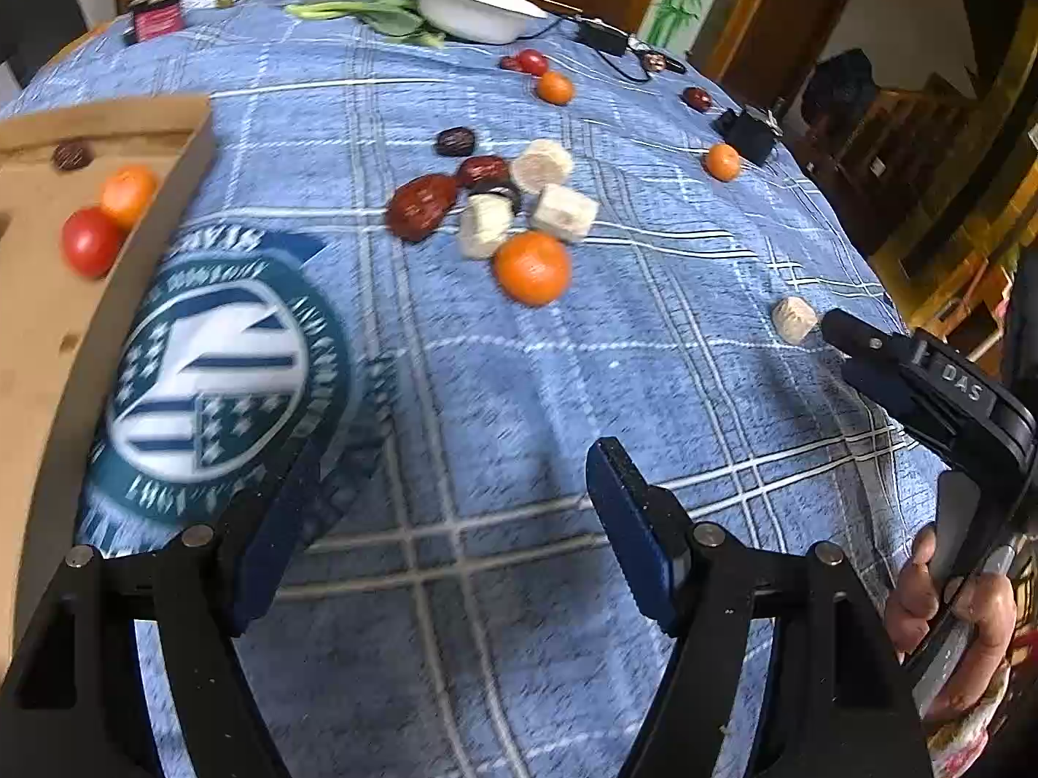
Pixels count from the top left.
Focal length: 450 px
Q: Give the depth of the white bowl relative to the camera. [millimetres] Just the number.
A: 352
Q: Determine the physical width of the orange. [millimetres] Just the number.
A: 33
Q: Where along the depth axis is the blue checked cloth, counting from the camera, in millimetres? Just the number.
A: 170
Q: How far apart, point to point, are the red tomato at column 90, row 240 and the blue checked cloth at column 455, row 380, in millimetres? Just the number.
A: 168
